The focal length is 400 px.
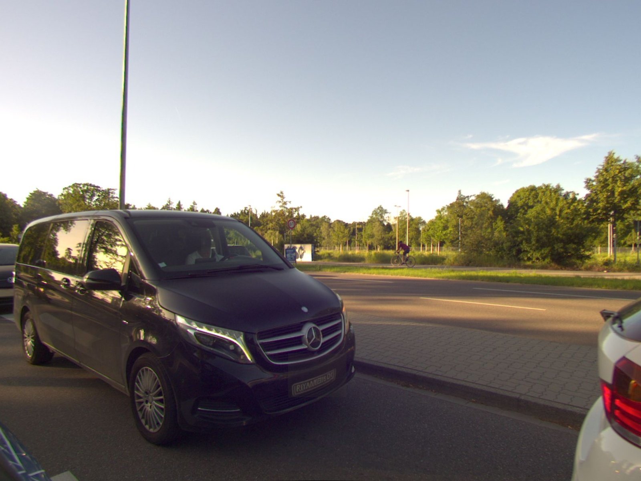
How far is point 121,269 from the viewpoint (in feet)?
13.3

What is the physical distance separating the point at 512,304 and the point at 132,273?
841cm

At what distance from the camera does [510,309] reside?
341 inches

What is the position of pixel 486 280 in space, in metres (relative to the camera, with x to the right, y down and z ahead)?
(6.82, 1.60, 16.41)

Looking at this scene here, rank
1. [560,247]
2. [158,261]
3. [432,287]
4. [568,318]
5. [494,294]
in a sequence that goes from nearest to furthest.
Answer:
[158,261] < [568,318] < [494,294] < [432,287] < [560,247]

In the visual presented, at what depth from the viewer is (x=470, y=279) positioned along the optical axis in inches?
663

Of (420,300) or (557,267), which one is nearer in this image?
(420,300)

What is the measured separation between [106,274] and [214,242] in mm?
1199

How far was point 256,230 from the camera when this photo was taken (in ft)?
15.0

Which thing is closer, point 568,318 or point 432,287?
point 568,318

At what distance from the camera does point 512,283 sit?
51.2ft

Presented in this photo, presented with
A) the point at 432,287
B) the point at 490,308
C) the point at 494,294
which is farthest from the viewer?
the point at 432,287

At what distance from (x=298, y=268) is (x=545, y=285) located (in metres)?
13.8

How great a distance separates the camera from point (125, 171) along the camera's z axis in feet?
39.5

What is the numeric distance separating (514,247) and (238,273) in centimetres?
2444

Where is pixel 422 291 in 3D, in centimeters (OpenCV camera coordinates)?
(311, 151, 1214)

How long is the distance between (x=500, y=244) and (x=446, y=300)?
703 inches

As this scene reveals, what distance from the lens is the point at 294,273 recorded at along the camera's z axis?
3878 mm

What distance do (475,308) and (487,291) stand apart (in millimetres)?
3624

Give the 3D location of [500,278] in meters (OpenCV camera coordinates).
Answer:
(7.34, 1.50, 16.26)

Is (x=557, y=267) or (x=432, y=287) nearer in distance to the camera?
(x=432, y=287)

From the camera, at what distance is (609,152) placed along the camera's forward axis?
906 inches

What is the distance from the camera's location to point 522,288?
13266 mm
